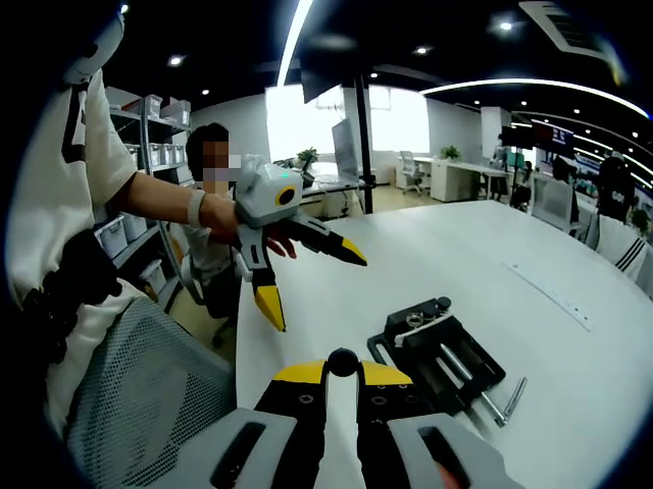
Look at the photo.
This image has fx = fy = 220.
farther object (pixel 489,170 | pixel 411,105): pixel 411,105
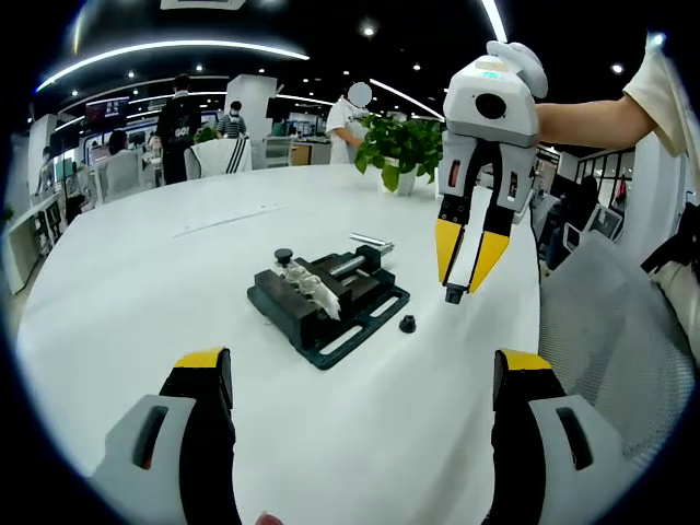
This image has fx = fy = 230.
farther object (pixel 206,160 | pixel 433,209): pixel 206,160
